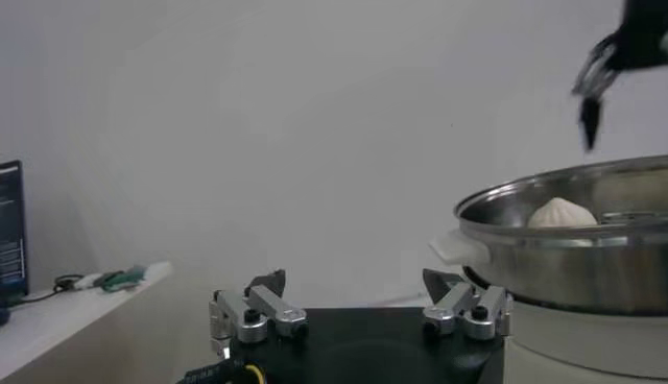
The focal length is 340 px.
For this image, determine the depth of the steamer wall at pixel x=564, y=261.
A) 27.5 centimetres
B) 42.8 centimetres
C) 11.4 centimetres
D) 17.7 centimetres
A)
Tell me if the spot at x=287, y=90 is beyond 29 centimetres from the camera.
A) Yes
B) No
A)
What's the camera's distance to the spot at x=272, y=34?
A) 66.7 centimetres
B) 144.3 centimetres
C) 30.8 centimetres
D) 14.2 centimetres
A)
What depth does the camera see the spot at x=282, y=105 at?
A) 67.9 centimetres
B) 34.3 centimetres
A)
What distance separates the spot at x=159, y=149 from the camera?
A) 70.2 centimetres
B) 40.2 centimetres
A)
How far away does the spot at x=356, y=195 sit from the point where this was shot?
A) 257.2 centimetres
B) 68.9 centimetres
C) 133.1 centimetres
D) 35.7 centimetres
B)
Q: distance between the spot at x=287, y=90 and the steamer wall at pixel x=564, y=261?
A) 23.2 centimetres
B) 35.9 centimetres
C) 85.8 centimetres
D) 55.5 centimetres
D)
